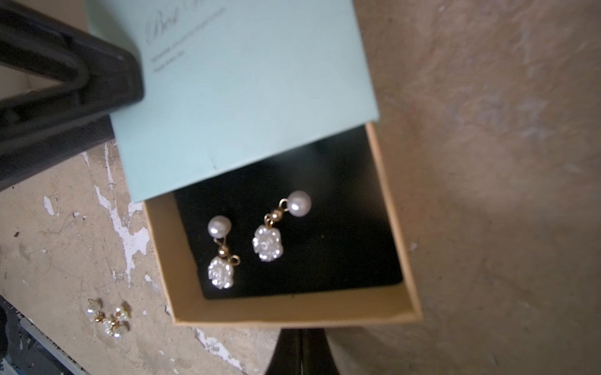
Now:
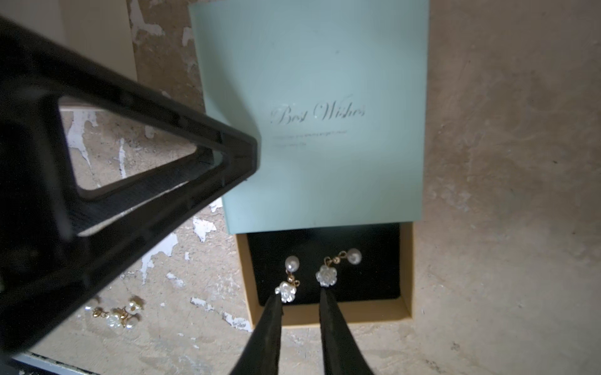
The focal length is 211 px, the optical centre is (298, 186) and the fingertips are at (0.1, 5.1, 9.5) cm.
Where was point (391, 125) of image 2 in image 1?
out of view
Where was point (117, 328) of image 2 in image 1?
[115, 337]
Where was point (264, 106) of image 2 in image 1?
[140, 24]
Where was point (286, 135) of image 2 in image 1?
[164, 50]
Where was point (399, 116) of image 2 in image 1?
out of view
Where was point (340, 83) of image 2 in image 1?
out of view
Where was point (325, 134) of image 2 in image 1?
[202, 27]
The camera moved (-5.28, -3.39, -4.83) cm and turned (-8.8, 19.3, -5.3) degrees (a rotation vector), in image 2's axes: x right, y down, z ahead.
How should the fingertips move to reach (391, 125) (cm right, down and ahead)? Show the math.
Same point in image 1: out of view, so can't triangulate
Estimated depth ≈ 8.8 cm
Right of the camera = (x − centre x) × depth / focal length = (391 − 298) × 8.8 / 211 = 3.9 cm
Down from the camera = (y − centre y) × depth / focal length = (125 − 186) × 8.8 / 211 = -2.5 cm
From the fingertips = (right, down, depth) − fingertips = (3.9, -2.5, 8.8) − (0.1, 5.1, 9.5) = (3.8, -7.6, -0.7) cm
Between the fingers? no
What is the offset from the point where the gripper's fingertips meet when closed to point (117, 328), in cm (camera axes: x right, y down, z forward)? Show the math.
Same point in image 1: (115, 337)
Lens distortion: small
With the camera's turn undone = (115, 337) rotated by (8.8, -19.3, 5.3) degrees = (-51, 324)
Parallax in x = -51 − 117 = -168 px
Pixels from centre = -51 − 298 = -349 px
Depth = (focal length × move right − pixels from centre × move ahead) / parallax = (211 × (-5.28) − (-349) × (-4.83)) / (-168) = (-1114.08 − 1685.67) / (-168) = -2799.75 / (-168) = 16.7 cm
Right of the camera ≈ -14.4 cm
Down from the camera ≈ 10.5 cm
From the fingertips = (right, down, depth) − fingertips = (-14.4, 10.5, 16.7) − (0.1, 5.1, 9.5) = (-14.5, 5.4, 7.2) cm
Between the fingers? no
